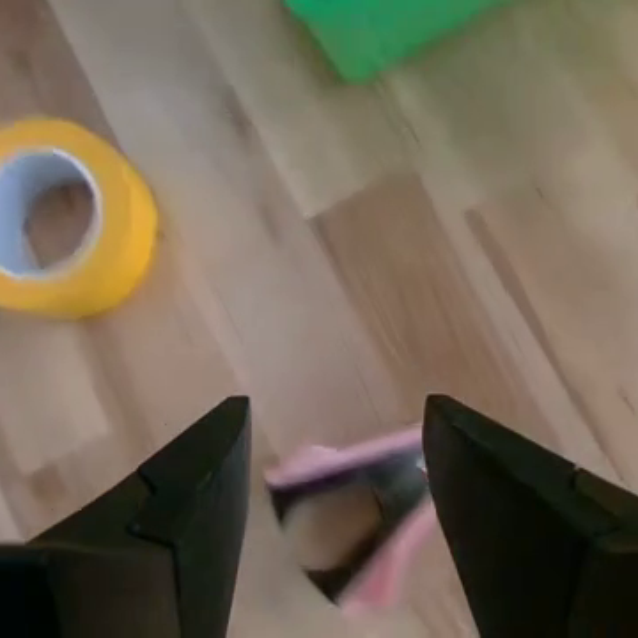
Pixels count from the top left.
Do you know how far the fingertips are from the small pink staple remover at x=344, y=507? Approx. 6.6 centimeters.
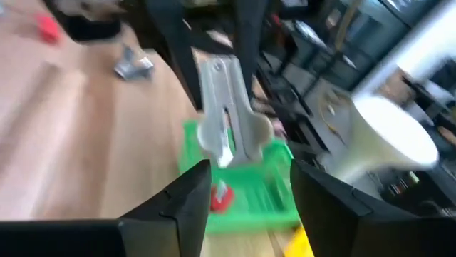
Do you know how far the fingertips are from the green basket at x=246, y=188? Approx. 20.0 centimeters.
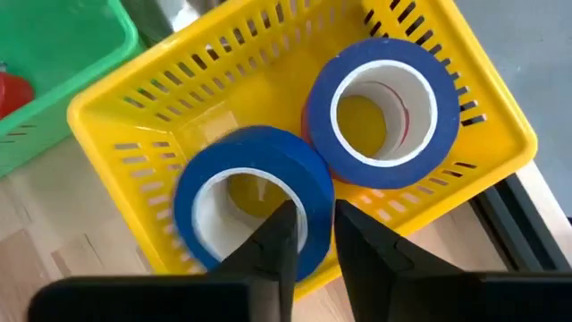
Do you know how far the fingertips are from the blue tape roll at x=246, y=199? Approx. 6.4 centimeters.
